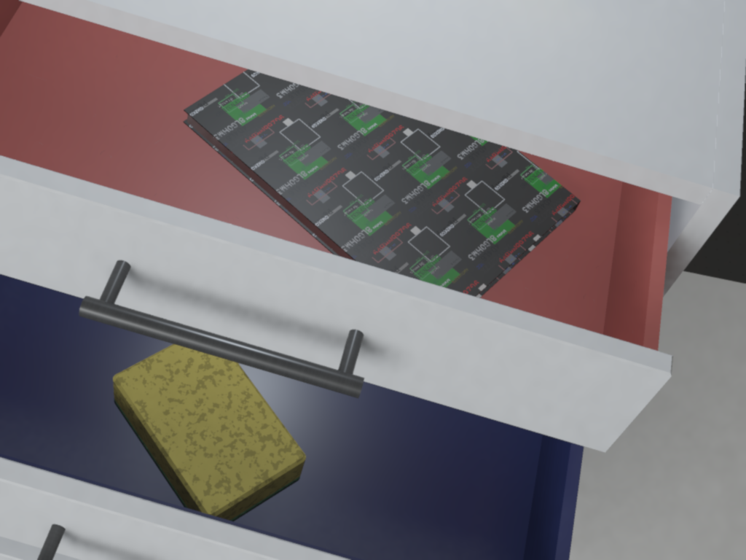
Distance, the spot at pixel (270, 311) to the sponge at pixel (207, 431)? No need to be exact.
Around 12 centimeters.

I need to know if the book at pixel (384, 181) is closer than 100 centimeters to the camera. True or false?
True.

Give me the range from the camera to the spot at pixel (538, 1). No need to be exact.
Around 63 centimeters.

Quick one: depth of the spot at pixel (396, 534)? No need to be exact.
Around 67 centimeters.

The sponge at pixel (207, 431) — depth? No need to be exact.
Around 65 centimeters.

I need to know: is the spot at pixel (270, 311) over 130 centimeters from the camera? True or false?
False.

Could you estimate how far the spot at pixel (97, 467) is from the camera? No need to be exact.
Around 66 centimeters.

